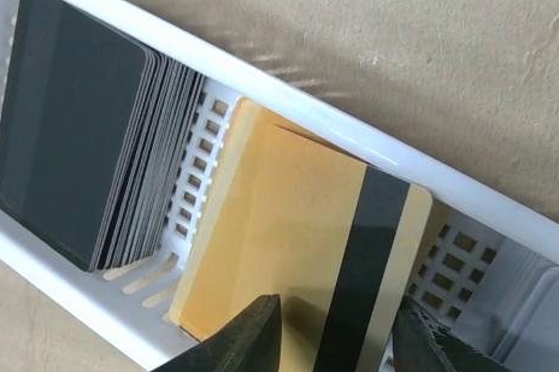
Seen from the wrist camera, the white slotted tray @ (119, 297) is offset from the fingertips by 3.0 inches left.
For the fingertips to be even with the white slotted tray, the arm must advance 1.0 inches.
